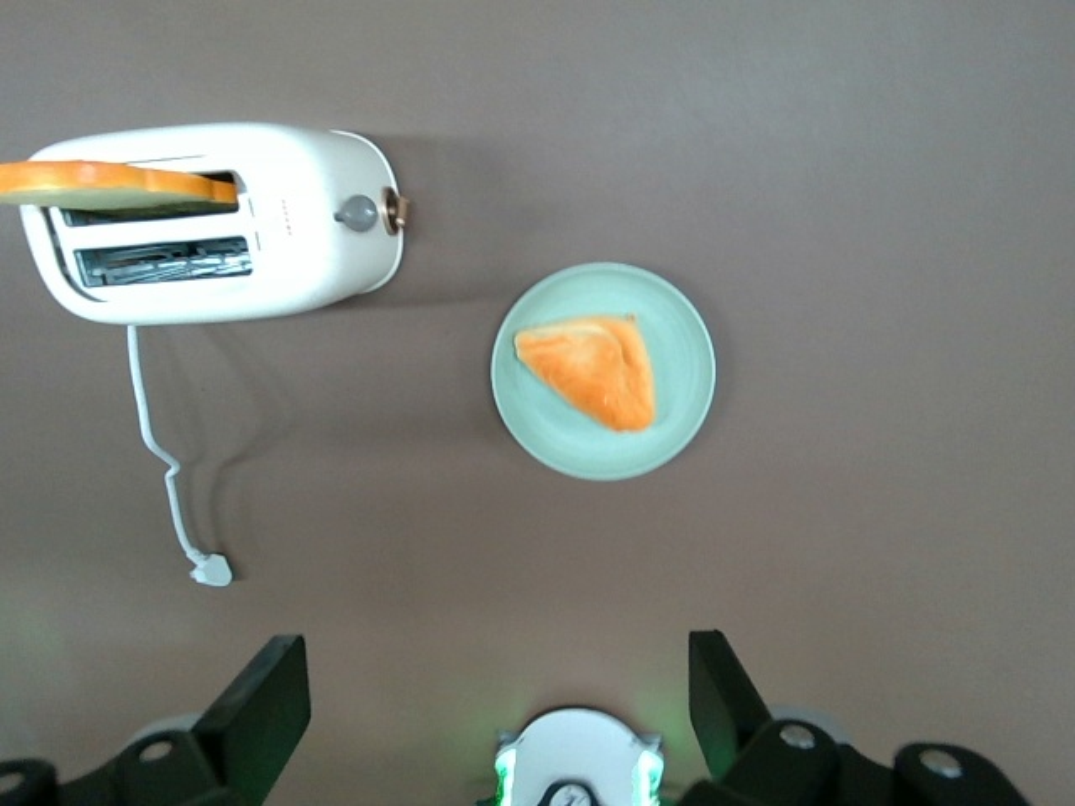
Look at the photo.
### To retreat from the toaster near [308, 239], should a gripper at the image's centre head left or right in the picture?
right

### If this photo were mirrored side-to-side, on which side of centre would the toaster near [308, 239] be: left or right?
right

